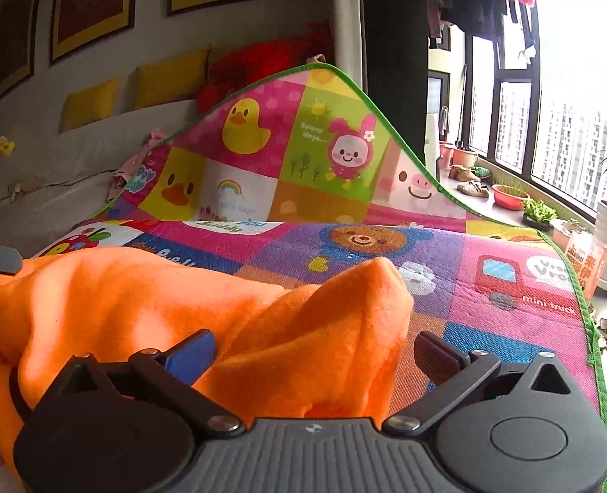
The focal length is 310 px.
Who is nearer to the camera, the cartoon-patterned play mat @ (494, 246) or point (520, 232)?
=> the cartoon-patterned play mat @ (494, 246)
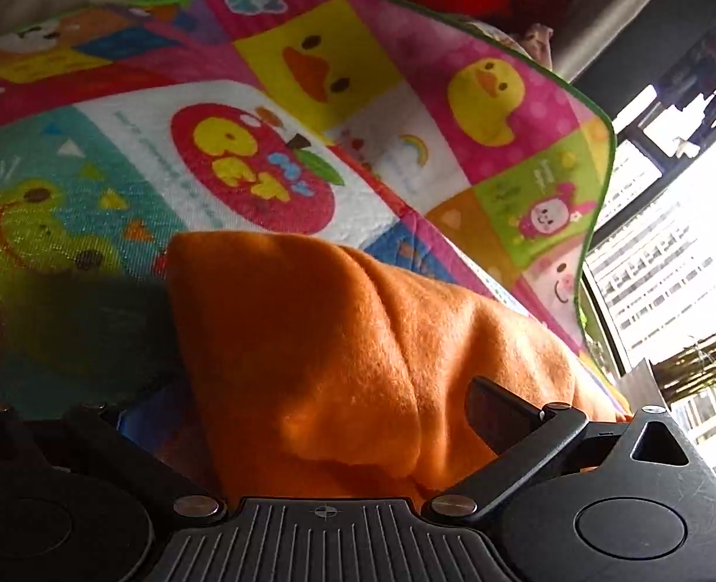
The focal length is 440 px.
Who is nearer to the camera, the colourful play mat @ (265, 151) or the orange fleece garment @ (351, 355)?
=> the orange fleece garment
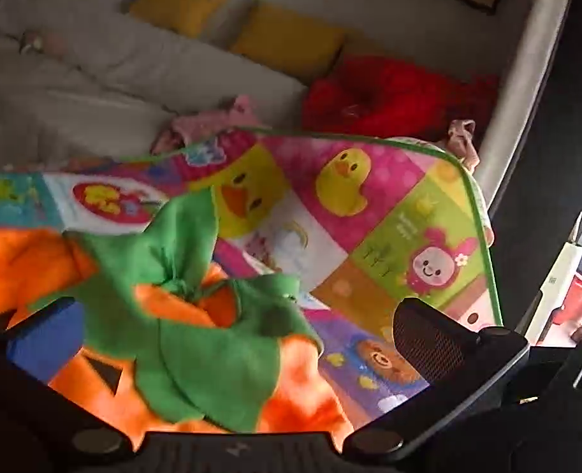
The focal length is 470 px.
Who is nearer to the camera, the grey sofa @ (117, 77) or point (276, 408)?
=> point (276, 408)
